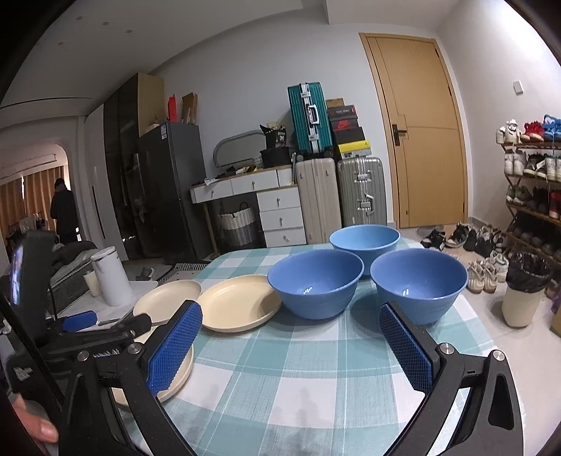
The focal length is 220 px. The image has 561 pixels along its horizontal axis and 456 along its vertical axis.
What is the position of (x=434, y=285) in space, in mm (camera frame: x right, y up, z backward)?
(265, -78, -327)

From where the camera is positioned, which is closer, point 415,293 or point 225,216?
point 415,293

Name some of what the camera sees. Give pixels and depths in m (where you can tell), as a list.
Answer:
- waste bin (522, 296)
- blue-and-white checked table (298, 386): 0.238 m

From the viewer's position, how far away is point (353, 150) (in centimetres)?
153.2

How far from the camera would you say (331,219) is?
1.640m

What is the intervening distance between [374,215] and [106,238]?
11.043 feet

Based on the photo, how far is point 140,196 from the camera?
1948 millimetres

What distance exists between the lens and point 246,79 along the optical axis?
5.767 feet

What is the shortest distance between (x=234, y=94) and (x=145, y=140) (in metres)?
1.055

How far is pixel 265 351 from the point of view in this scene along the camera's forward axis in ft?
1.014

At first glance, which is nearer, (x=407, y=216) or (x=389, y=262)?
(x=389, y=262)

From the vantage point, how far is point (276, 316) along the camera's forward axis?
0.394 m

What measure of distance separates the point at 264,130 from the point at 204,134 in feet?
2.972

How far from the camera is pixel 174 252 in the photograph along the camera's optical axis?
205.4cm

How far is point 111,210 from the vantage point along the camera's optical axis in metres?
2.091

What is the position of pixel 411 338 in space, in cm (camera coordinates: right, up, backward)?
(5.2, -4.1, -7.5)

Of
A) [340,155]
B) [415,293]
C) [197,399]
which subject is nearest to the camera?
[197,399]

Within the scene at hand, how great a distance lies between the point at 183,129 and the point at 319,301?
2.202 metres
